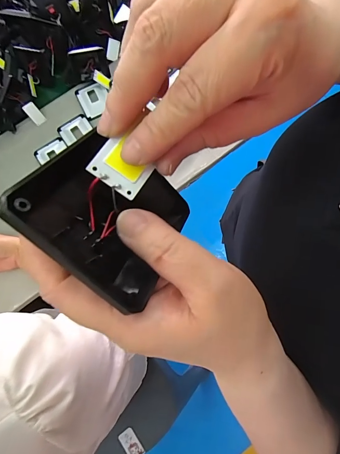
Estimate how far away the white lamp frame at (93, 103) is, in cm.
65.4
